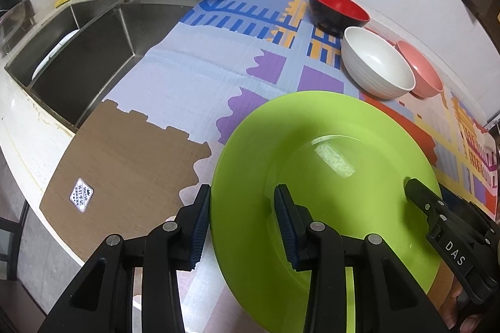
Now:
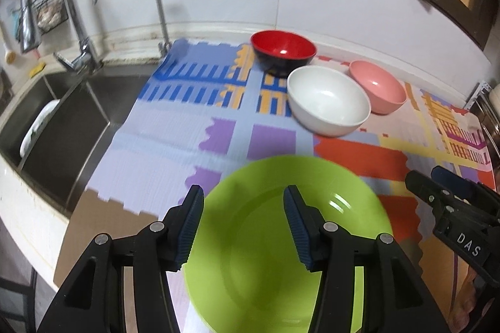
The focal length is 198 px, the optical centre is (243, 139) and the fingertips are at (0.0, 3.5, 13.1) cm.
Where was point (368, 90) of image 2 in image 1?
[412, 68]
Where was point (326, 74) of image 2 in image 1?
[378, 41]
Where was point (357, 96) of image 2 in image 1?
[404, 68]
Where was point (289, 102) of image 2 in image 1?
[340, 55]
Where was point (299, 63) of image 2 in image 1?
[353, 23]
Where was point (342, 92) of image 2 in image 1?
[389, 62]
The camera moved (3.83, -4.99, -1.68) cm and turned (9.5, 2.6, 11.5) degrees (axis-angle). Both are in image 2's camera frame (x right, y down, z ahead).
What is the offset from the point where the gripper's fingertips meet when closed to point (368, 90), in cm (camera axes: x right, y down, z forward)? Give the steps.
Same point in image 1: (412, 68)
Lens distortion: too large to triangulate
Depth by eye ≈ 25.9 cm
Right of the camera ≈ 19.6 cm
Down from the camera ≈ -7.8 cm
From the fingertips = (right, down, depth) - fingertips = (19.6, -7.8, 25.9) - (0.0, 3.5, 13.1) = (19.6, -11.3, 12.8) cm
Between the fingers? no
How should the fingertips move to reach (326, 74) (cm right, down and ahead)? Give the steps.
Same point in image 1: (378, 41)
Lens distortion: too large to triangulate
Depth by eye ≈ 28.7 cm
Right of the camera ≈ 13.3 cm
Down from the camera ≈ -10.5 cm
From the fingertips = (right, down, depth) - fingertips = (13.3, -10.5, 28.7) - (0.0, 3.5, 13.1) = (13.3, -14.0, 15.6) cm
Between the fingers? no
